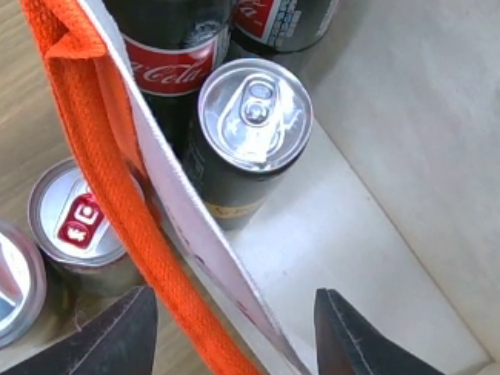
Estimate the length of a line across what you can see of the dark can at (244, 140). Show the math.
Physical size ≈ 4.9 cm
Endpoints: (199, 105), (284, 171)
Size in pixels = √((284 − 199)² + (171 − 105)²) = 108 px
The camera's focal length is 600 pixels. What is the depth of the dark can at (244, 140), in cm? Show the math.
Distance from the camera = focal length × physical size / size in pixels = 600 × 4.9 / 108 = 27.2 cm
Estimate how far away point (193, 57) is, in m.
0.263
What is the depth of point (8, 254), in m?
0.247
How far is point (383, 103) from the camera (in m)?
0.367
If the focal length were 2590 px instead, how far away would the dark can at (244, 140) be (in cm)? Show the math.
Distance from the camera = focal length × physical size / size in pixels = 2590 × 4.9 / 108 = 117.5 cm
